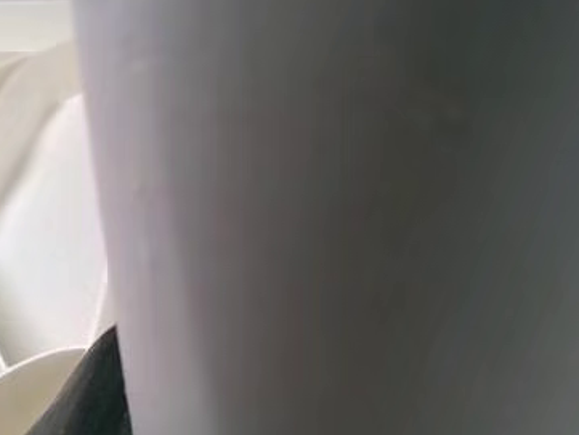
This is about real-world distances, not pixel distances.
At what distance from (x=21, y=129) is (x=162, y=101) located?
31.5 centimetres

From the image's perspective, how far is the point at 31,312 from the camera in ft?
0.701

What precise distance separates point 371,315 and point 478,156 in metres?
0.014

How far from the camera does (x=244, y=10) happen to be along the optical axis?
0.044 meters

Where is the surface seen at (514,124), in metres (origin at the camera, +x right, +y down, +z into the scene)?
(0.015, -0.006, 0.045)

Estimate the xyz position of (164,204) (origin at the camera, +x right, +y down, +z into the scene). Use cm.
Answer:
(-1.0, -0.1, 5.2)

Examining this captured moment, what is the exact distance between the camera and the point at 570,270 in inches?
1.98

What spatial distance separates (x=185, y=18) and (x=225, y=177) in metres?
0.012

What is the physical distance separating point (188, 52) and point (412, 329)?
2.7 centimetres

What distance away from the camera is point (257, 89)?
4.5 cm

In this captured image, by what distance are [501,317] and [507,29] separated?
0.070 feet

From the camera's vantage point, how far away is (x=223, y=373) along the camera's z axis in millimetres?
54

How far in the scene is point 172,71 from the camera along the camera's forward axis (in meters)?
0.047

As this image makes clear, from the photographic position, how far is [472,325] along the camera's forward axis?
0.050 meters

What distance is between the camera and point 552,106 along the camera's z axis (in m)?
0.045

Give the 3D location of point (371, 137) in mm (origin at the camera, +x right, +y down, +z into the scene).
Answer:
(6, -5, 45)

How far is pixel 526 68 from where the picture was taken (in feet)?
0.143

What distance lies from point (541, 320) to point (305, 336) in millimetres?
19
